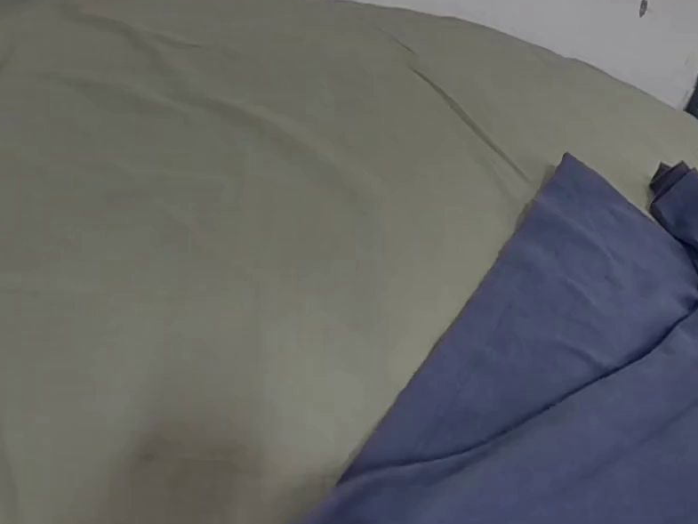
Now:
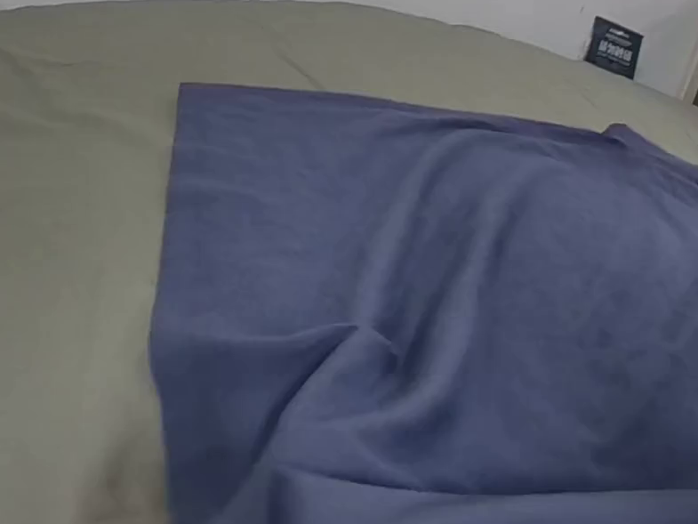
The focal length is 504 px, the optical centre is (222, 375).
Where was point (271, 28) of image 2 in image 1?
[394, 37]
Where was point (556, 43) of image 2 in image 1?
[660, 89]
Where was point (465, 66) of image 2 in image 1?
[584, 105]
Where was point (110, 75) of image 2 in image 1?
[238, 63]
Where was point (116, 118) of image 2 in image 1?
[250, 112]
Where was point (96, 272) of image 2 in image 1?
[247, 285]
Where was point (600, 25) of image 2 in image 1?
out of view
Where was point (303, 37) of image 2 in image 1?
[428, 52]
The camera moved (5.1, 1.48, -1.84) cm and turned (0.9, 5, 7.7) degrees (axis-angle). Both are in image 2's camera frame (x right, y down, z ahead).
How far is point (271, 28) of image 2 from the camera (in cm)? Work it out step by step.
Match in image 1: (394, 37)
Lens distortion: too large to triangulate
Estimated depth ≈ 59.1 cm
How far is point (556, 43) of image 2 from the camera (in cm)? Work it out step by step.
Match in image 1: (660, 89)
Lens distortion: too large to triangulate
Estimated depth ≈ 86.1 cm
